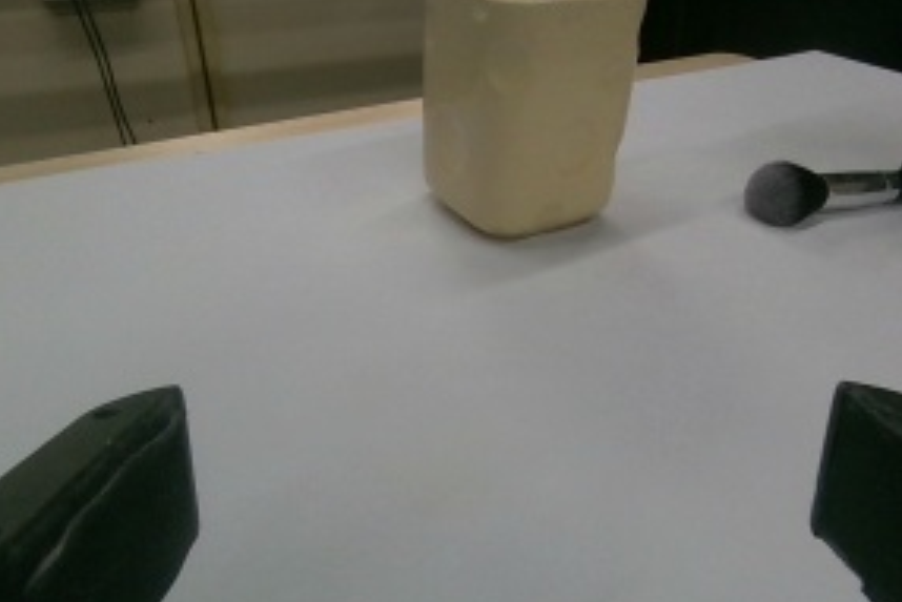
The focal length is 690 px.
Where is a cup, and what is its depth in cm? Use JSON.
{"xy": [531, 48], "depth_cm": 27.8}
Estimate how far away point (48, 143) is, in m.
1.303
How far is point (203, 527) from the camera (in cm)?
19.6
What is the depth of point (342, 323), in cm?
28.0
